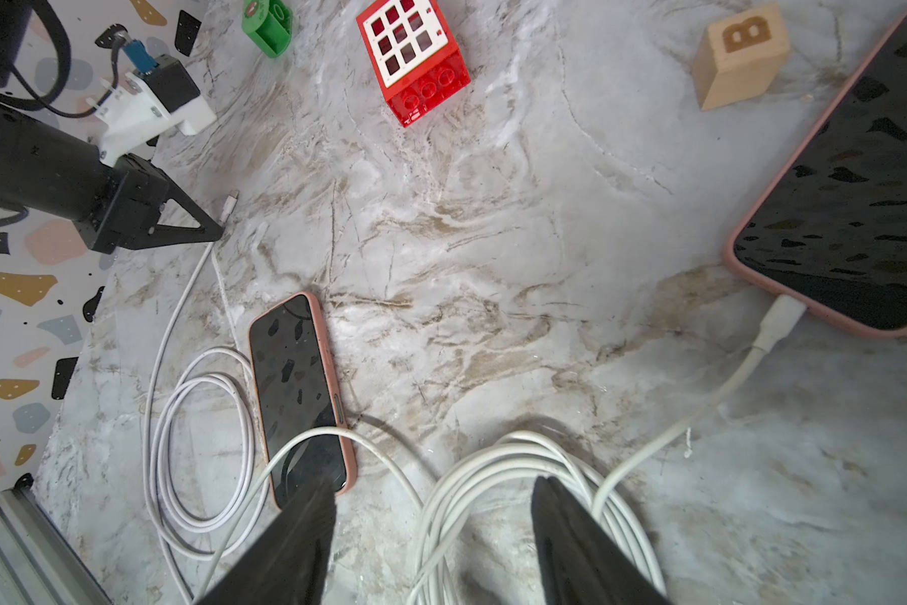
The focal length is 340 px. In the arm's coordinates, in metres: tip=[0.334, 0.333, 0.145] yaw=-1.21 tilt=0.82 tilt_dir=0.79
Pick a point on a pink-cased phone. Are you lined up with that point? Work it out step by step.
Pink-cased phone: at (769, 282)
Going straight down, the gripper lands at: (517, 445)
Gap right in the image ≈ 0.128 m
Gap up in the image ≈ 0.076 m
Image right, in the arm's axes = (cos(yaw), sin(yaw)) = (cos(-1.21), sin(-1.21)) = (0.353, -0.936)
Image up, in the arm's axes = (-sin(yaw), cos(yaw)) = (0.936, 0.353)
Move = gap right × image right + gap up × image up = 0.128 × (0.353, -0.936) + 0.076 × (0.936, 0.353) = (0.116, -0.093) m
Goal = tip + move = (0.334, 0.333) + (0.116, -0.093) = (0.450, 0.240) m
Distance to move = √(0.116² + (-0.093)²) = 0.149 m
Lined up (within 0.02 m)? 0.149 ≥ 0.02, so no
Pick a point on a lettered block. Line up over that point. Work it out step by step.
Lettered block: at (746, 47)
Going straight down, the gripper lands at: (517, 445)
Gap right in the image ≈ 0.131 m
Gap up in the image ≈ 0.186 m
Image right, in the arm's axes = (cos(yaw), sin(yaw)) = (cos(-1.21), sin(-1.21)) = (0.353, -0.936)
Image up, in the arm's axes = (-sin(yaw), cos(yaw)) = (0.936, 0.353)
Move = gap right × image right + gap up × image up = 0.131 × (0.353, -0.936) + 0.186 × (0.936, 0.353) = (0.220, -0.057) m
Goal = tip + move = (0.334, 0.333) + (0.220, -0.057) = (0.554, 0.276) m
Distance to move = √(0.220² + (-0.057)²) = 0.227 m
Lined up to begin with (within 0.02 m)? 0.227 ≥ 0.02, so no
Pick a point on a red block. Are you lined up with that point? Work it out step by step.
Red block: at (406, 34)
Going straight down, the gripper lands at: (517, 445)
Gap right in the image ≈ -0.060 m
Gap up in the image ≈ 0.276 m
Image right, in the arm's axes = (cos(yaw), sin(yaw)) = (cos(-1.21), sin(-1.21)) = (0.353, -0.936)
Image up, in the arm's axes = (-sin(yaw), cos(yaw)) = (0.936, 0.353)
Move = gap right × image right + gap up × image up = -0.060 × (0.353, -0.936) + 0.276 × (0.936, 0.353) = (0.237, 0.154) m
Goal = tip + move = (0.334, 0.333) + (0.237, 0.154) = (0.571, 0.487) m
Distance to move = √(0.237² + 0.154²) = 0.283 m
Lined up (within 0.02 m)? 0.283 ≥ 0.02, so no
